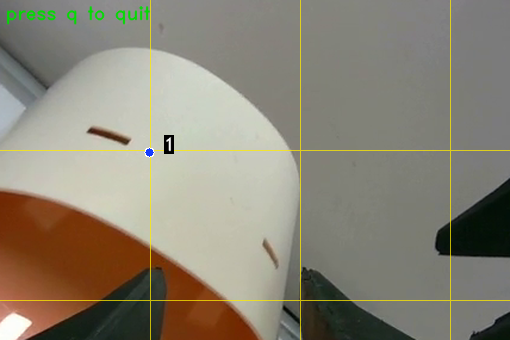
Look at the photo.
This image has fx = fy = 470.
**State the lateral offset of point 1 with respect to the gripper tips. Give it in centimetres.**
4.5cm to the left

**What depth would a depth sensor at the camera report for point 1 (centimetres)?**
24.7cm

